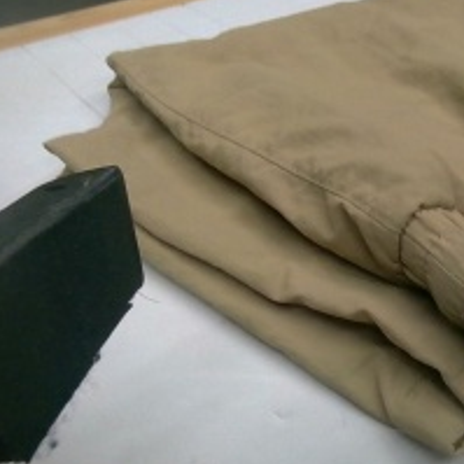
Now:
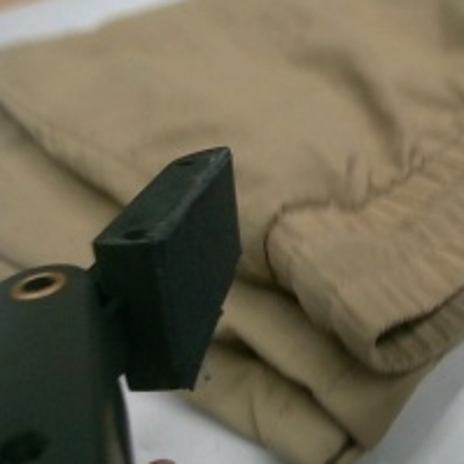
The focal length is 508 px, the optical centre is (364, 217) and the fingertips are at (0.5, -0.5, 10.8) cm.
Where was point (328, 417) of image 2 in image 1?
[455, 402]
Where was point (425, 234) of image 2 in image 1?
out of view
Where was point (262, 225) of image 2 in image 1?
[401, 218]
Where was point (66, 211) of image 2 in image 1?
[200, 196]
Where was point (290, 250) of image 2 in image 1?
[428, 243]
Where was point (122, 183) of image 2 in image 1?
[258, 174]
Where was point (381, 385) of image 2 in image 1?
out of view
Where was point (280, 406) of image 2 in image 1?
[406, 389]
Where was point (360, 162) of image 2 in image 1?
out of view
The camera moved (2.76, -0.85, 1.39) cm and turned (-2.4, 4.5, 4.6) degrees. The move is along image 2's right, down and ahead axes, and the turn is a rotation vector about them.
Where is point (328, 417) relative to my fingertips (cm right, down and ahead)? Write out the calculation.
In image 1: (455, 402)
Lens distortion: small
With the camera's turn undone = (455, 402) rotated by (2.4, -4.5, -4.6) degrees = (427, 370)
Shift in x = 427 - 328 = 99 px
Pixels from centre = 427 - 364 = 63 px
Depth = (focal length × move right - pixels from centre × move ahead) / shift = (508 × 2.76 - 63 × 1.39) / 99 = (1402.08 - 87.57) / 99 = 1314.51 / 99 = 13.3 cm
Right of the camera = (x - centre x) × depth / focal length = (328 - 364) × 13.3 / 508 = -0.9 cm
Down from the camera = (y - centre y) × depth / focal length = (417 - 217) × 13.3 / 508 = 5.2 cm
From the fingertips = (right, down, depth) - fingertips = (-0.9, 5.2, 13.3) - (0.5, -0.5, 10.8) = (-1.4, 5.7, 2.5) cm
Would the fingertips close on that exact spot? no
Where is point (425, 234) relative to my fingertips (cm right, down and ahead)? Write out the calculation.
In image 1: out of view, so can't triangulate
Depth ≈ 17.0 cm
Right of the camera = (x - centre x) × depth / focal length = (425 - 364) × 17.0 / 508 = 2.0 cm
Down from the camera = (y - centre y) × depth / focal length = (234 - 217) × 17.0 / 508 = 0.6 cm
From the fingertips = (right, down, depth) - fingertips = (2.0, 0.6, 17.0) - (0.5, -0.5, 10.8) = (1.5, 1.1, 6.2) cm
Would the fingertips close on that exact spot? no
